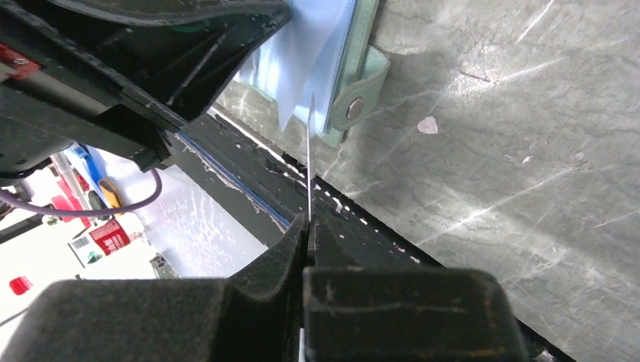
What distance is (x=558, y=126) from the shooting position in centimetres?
11.9

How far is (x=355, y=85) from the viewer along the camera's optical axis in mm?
146

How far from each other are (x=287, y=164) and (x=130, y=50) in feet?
0.437

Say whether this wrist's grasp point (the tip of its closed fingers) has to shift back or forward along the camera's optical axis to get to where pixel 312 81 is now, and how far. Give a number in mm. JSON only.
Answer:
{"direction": "forward", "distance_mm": 30}

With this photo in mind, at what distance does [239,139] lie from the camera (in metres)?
0.274

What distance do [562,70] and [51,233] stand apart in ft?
5.025

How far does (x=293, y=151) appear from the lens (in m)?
0.232

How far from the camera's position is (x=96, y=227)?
671mm

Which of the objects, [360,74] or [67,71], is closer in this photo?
[67,71]

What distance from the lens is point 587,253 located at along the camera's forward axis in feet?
0.430

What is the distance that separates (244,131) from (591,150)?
0.223 metres

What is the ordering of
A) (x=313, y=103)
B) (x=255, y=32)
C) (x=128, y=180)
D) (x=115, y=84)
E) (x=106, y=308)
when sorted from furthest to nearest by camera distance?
1. (x=128, y=180)
2. (x=313, y=103)
3. (x=255, y=32)
4. (x=115, y=84)
5. (x=106, y=308)

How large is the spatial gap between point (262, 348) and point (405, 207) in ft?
0.476

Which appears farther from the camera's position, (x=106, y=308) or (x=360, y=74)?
(x=360, y=74)

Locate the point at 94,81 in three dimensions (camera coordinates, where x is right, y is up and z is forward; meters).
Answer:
(-0.077, 0.032, 0.107)

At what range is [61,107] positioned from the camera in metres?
0.105

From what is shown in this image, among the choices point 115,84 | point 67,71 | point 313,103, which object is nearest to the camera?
point 67,71

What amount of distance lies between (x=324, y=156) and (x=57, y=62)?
0.143 meters

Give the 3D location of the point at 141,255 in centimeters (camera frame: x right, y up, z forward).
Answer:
(-39.7, -16.3, 70.0)

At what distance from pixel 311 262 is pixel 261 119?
171 mm

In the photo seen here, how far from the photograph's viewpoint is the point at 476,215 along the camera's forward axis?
157mm

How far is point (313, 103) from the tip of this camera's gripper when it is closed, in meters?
0.070

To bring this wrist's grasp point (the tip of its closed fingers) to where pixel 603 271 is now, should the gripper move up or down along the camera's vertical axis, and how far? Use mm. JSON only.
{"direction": "down", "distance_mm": 18}

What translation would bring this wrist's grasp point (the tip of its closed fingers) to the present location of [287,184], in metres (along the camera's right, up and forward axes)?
(-0.024, 0.015, 0.107)

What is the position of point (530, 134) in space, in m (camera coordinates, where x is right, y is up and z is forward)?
(0.080, 0.017, 0.126)

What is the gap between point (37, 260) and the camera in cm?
61.8

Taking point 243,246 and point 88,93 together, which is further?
point 243,246
